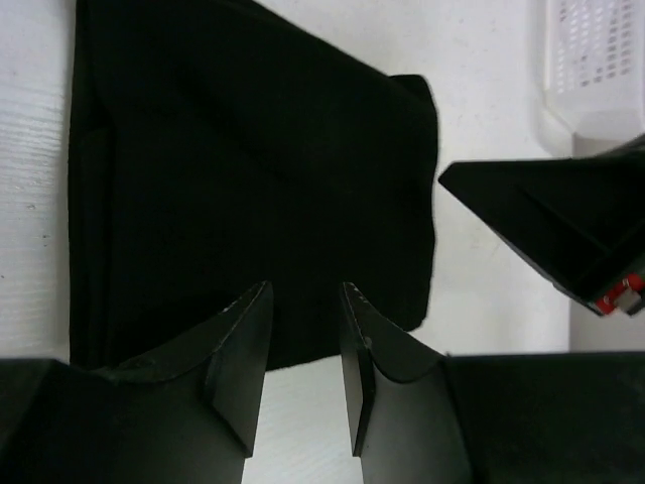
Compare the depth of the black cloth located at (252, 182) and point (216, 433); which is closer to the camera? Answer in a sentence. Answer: In the comparison between the black cloth located at (252, 182) and point (216, 433), the closer to the camera is point (216, 433).
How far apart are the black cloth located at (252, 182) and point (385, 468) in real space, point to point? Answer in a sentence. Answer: The black cloth located at (252, 182) and point (385, 468) sit about 14.1 centimeters from each other.
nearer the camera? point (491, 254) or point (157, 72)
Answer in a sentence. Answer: Depth-wise, of point (491, 254) and point (157, 72), the nearer is point (157, 72).
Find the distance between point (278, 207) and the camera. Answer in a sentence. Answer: Measured from the camera, point (278, 207) is 19.6 centimeters away.
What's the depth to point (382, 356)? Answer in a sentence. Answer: Measured from the camera, point (382, 356) is 7.8 centimeters away.
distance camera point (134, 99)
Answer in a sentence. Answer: Looking through the camera, point (134, 99) is about 14.7 centimeters away.
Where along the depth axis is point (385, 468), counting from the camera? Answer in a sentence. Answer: Relative to the camera, point (385, 468) sits at a depth of 7.0 centimeters.
